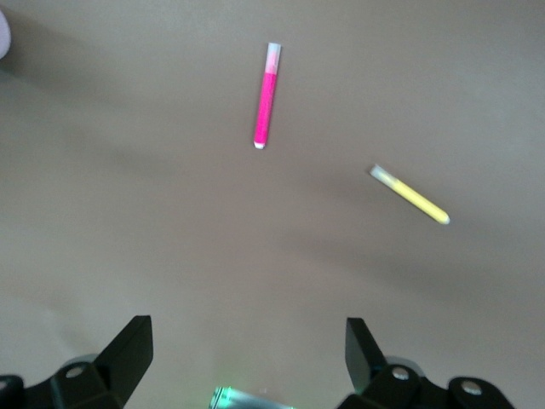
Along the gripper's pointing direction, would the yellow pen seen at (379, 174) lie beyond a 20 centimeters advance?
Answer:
Yes
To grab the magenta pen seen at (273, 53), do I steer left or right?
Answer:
Right, that's it.
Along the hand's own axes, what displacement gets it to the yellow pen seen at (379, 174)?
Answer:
Go 15.9 centimeters right, 6.9 centimeters up and 30.2 centimeters forward.
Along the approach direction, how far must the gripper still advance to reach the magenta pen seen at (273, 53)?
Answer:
27.6 centimeters or so.
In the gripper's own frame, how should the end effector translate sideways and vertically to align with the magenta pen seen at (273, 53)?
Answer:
You'd move 1.2 centimeters right and 22.1 centimeters up.
